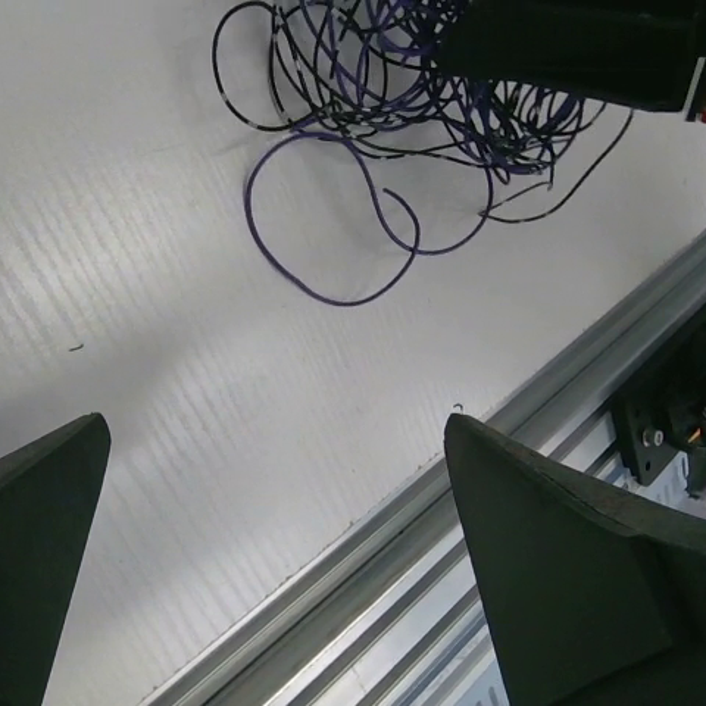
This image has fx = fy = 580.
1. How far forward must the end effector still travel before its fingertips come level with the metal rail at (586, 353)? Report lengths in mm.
approximately 137 mm
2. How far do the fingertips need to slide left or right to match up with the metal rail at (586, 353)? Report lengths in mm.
right 182 mm
